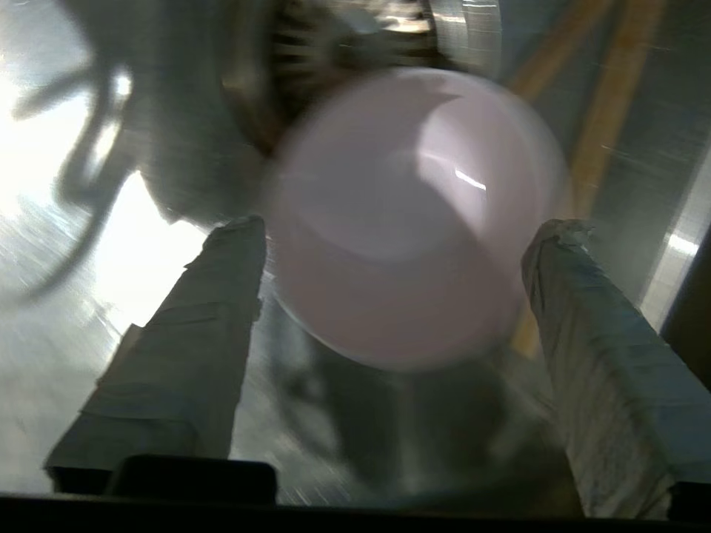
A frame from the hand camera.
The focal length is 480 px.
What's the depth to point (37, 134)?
Approximately 189 mm.
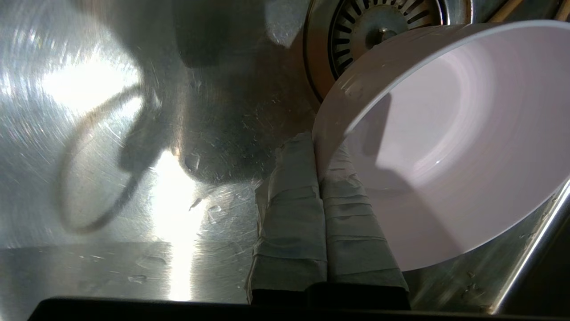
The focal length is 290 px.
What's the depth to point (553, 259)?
Approximately 302 mm.
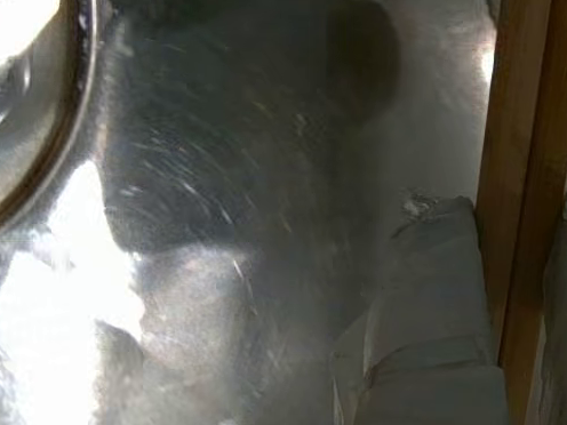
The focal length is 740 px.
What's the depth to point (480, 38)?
Approximately 172 mm.
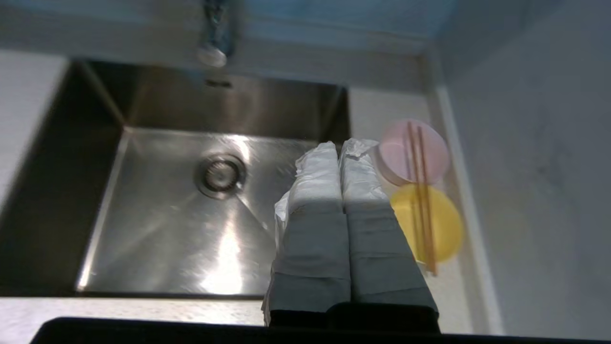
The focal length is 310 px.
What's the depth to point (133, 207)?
Approximately 663 mm.
